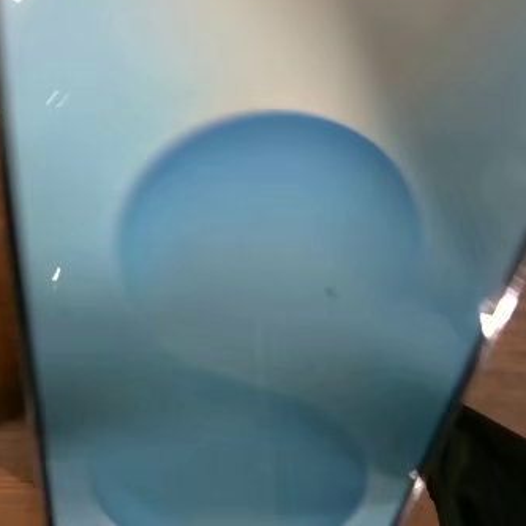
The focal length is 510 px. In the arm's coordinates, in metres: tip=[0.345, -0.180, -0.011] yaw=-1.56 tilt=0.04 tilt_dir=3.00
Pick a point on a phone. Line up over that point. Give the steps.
Phone: pixel (294, 125)
Spot straight below the gripper: (193, 424)
Gap right in the picture ≈ 0.013 m
Gap up in the picture ≈ 0.058 m
Picture right, in the arm's axes = (cos(yaw), sin(yaw)) = (cos(-1.56), sin(-1.56)) = (0.011, -1.000)
Picture up, in the arm's axes = (-sin(yaw), cos(yaw)) = (1.000, 0.011)
Move = gap right × picture right + gap up × picture up = 0.013 × (0.011, -1.000) + 0.058 × (1.000, 0.011) = (0.058, -0.012) m
New position = tip + move = (0.345, -0.180) + (0.058, -0.012) = (0.403, -0.192) m
Length of the move = √(0.058² + (-0.012)²) = 0.059 m
Already lined up (within 0.02 m)? 0.059 ≥ 0.02, so no
